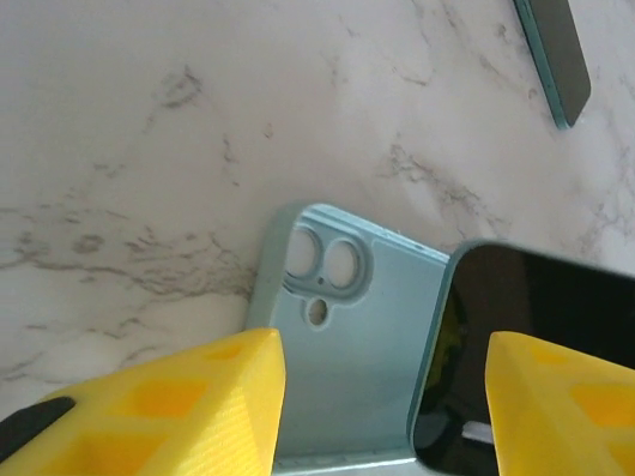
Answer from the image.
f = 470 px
If you push the dark phone sideways from its right side, as seen from the camera, does it move away from the gripper or toward the gripper? Toward the gripper
Sharing only one half of the picture, left or right, which half would mostly show the dark phone? Right
